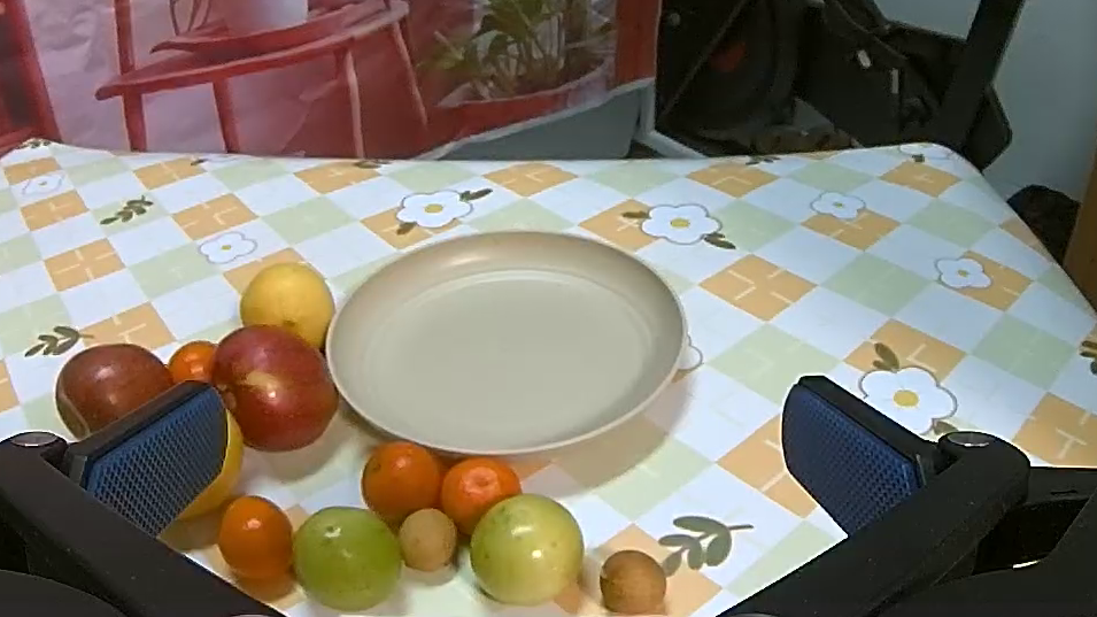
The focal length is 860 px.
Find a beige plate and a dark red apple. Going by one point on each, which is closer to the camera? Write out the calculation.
Beige plate: pixel (495, 342), depth ≈ 49.0 cm
Dark red apple: pixel (271, 378), depth ≈ 39.9 cm
Compare the depths: 39.9 < 49.0
Closer to the camera: dark red apple
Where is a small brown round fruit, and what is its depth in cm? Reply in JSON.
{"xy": [106, 384], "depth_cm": 39.1}
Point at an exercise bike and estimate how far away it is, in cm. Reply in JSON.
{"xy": [775, 47], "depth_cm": 144.6}
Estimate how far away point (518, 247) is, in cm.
54.7
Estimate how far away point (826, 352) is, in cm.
46.4
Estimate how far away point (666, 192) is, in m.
0.64
